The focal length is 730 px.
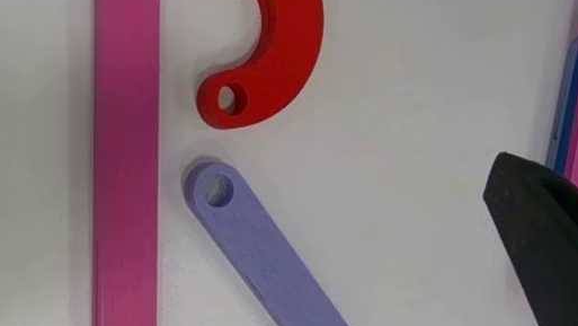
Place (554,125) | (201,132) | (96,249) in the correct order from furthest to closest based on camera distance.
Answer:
(554,125) > (201,132) > (96,249)

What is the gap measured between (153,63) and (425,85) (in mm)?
107

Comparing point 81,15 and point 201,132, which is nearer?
point 81,15

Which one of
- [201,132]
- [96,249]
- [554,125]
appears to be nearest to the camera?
[96,249]

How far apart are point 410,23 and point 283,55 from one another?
5.8cm

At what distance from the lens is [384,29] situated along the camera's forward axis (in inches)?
10.45

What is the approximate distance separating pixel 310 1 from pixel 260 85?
1.26 inches

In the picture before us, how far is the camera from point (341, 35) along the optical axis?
25.6 centimetres

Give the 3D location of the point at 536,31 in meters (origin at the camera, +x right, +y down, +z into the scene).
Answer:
(0.092, -0.050, 0.303)

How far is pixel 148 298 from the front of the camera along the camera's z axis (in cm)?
21.2

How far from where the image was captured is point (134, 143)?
210 mm

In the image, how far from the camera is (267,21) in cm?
23.7

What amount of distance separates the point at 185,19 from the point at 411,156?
0.10m

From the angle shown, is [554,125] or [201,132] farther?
[554,125]

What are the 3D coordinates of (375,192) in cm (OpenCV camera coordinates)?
(2.9, 1.1, 26.4)

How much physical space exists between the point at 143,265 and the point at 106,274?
0.01 meters

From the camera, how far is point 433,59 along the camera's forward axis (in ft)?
0.91

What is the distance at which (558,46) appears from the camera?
30.9 centimetres

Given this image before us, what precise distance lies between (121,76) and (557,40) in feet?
0.60

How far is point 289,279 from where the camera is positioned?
23.8cm

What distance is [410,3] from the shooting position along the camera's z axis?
0.27 metres

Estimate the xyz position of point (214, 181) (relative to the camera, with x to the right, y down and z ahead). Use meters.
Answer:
(-0.024, 0.006, 0.228)

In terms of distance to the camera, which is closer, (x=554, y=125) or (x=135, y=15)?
(x=135, y=15)
